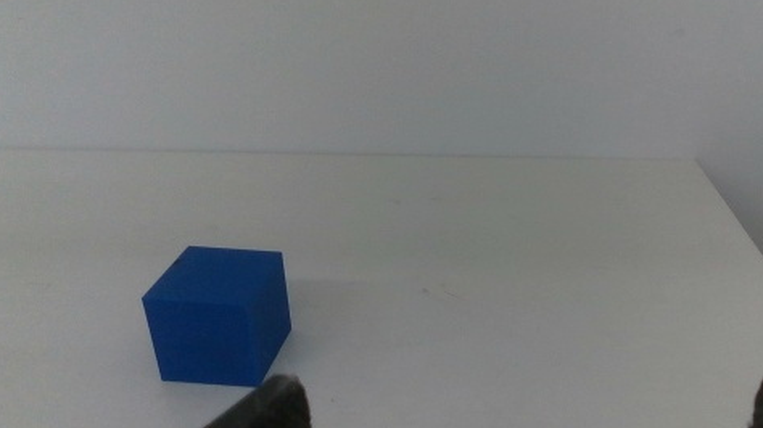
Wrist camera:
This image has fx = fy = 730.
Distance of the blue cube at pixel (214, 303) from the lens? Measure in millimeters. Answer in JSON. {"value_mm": 348}
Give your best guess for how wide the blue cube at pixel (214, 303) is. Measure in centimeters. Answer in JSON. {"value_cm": 7.4}
